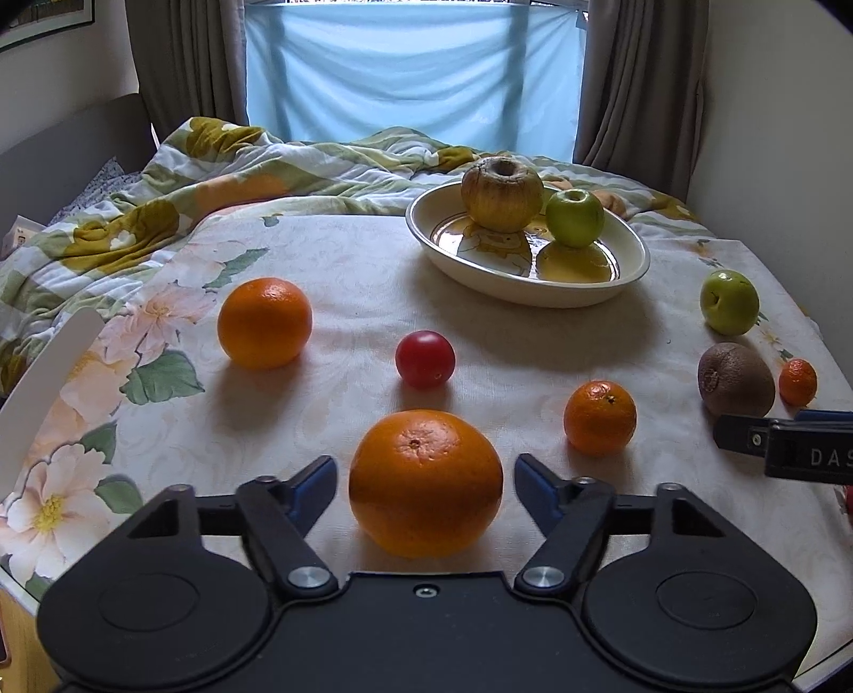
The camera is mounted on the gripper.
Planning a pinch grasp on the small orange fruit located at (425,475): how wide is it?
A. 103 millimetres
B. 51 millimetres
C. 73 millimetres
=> B
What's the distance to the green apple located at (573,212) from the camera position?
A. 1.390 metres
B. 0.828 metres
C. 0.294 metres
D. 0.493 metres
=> C
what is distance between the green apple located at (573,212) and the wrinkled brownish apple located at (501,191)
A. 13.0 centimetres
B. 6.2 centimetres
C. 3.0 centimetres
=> B
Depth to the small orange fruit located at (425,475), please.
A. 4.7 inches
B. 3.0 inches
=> A
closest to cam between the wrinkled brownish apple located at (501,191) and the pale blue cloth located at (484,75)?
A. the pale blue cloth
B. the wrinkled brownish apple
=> B
